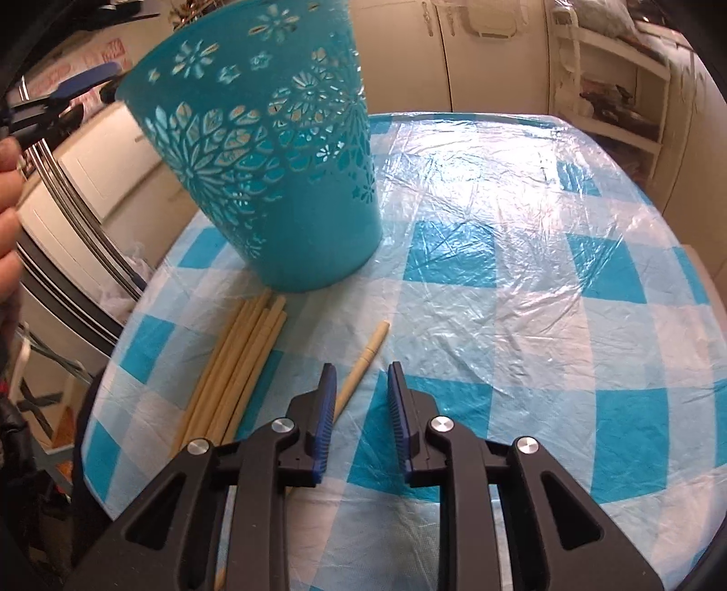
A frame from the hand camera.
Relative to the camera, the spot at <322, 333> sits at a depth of 15.1 centimetres.
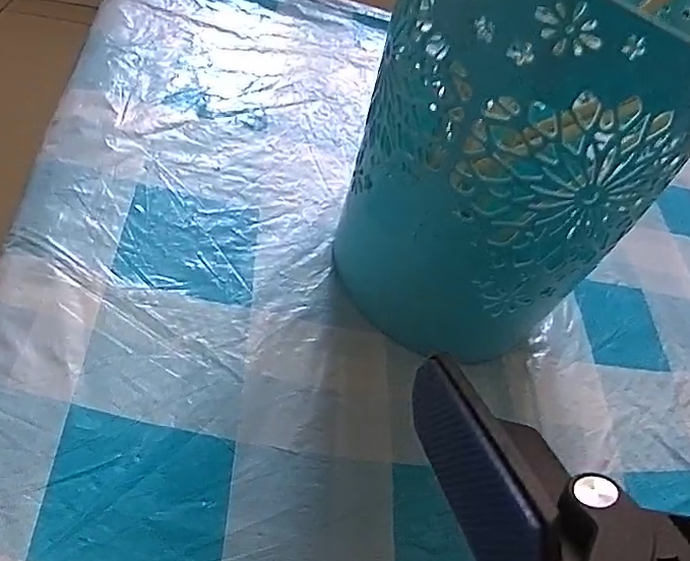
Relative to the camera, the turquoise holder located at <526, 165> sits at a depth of 17.5 centimetres.
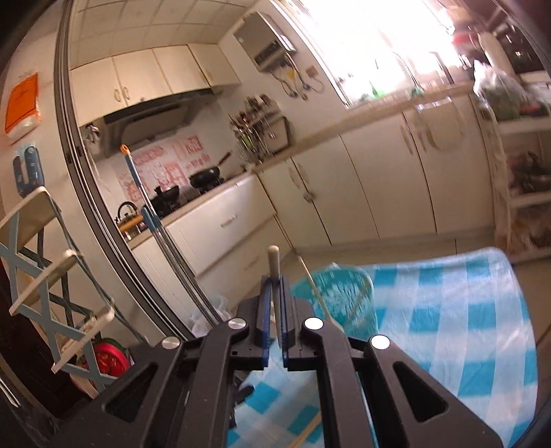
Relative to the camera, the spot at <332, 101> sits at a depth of 135.5 centimetres.
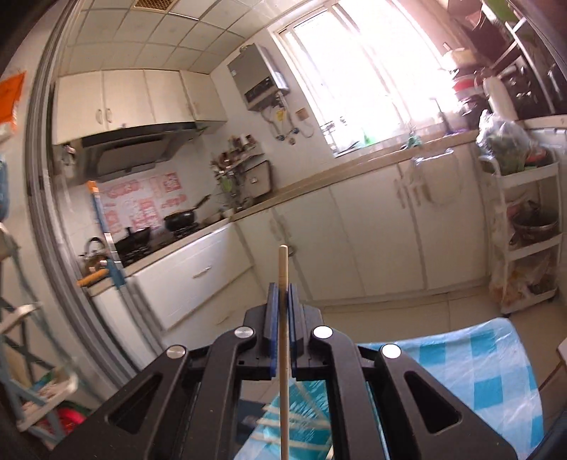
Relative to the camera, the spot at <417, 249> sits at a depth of 90.3 centimetres.
